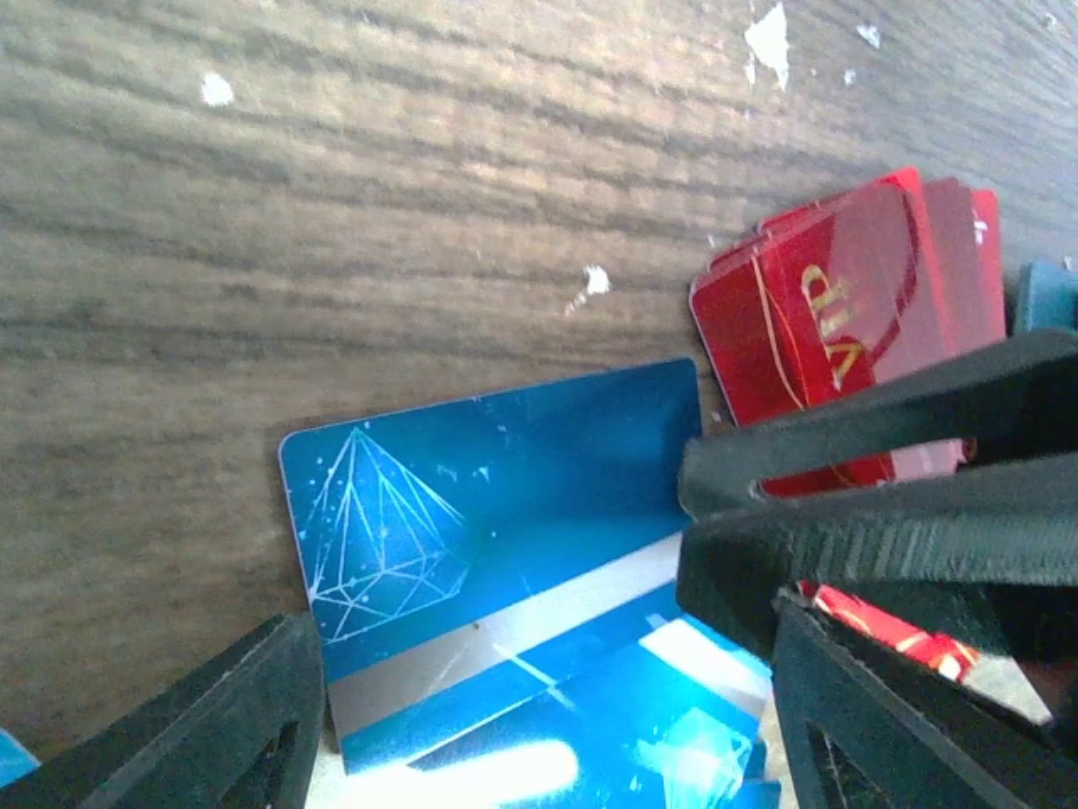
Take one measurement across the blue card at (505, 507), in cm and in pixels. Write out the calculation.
True size ~ 5.4 cm
Opposite edges: (484, 397), (541, 691)
Size in the image = sqrt((541 - 484)**2 + (691 - 397)**2) = 299 px
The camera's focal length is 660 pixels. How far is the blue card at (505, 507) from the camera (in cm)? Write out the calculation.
Distance = focal length * true size / size in the image = 660 * 5.4 / 299 = 11.9 cm
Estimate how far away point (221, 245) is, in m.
0.091
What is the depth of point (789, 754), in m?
0.089
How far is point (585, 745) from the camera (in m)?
0.124
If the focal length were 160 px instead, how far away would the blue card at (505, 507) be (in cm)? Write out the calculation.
Distance = focal length * true size / size in the image = 160 * 5.4 / 299 = 2.9 cm
